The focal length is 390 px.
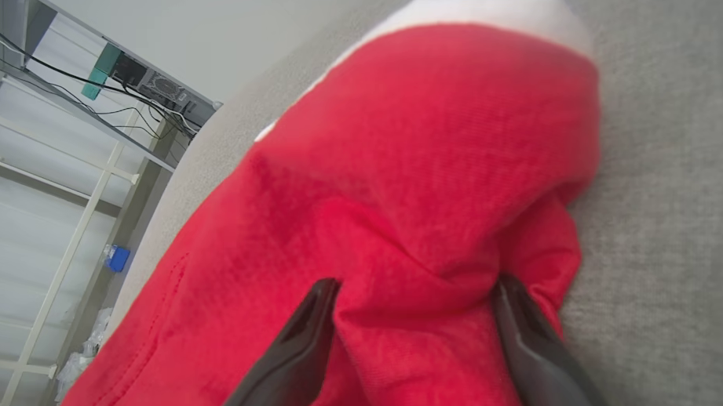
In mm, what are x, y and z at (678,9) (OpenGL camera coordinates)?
(75, 47, -88)

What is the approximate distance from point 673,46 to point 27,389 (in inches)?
94.85

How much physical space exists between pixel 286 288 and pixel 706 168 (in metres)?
0.108

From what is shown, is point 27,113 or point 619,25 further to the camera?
point 27,113

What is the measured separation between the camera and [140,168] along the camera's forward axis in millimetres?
2181

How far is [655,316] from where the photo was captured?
63mm

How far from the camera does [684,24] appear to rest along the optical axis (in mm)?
85

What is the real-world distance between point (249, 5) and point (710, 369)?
2.701 ft

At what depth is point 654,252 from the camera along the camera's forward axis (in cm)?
6.8

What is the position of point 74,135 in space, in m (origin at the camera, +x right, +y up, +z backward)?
(-1.390, 0.316, -2.090)

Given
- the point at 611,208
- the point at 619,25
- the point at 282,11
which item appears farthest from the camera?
the point at 282,11

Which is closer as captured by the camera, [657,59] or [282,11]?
[657,59]

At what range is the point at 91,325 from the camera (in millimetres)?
1840

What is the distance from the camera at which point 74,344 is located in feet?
5.949

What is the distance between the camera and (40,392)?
175.1cm

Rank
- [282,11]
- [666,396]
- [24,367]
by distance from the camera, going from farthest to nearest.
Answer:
[24,367], [282,11], [666,396]

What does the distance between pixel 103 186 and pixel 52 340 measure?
2.479 feet

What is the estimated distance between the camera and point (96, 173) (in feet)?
6.923

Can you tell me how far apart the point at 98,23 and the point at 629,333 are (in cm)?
108.0

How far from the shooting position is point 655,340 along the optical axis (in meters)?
0.061

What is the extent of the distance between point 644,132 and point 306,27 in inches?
29.44

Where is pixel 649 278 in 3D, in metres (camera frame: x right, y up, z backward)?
(0.055, -0.014, -0.066)

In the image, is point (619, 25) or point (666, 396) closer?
point (666, 396)
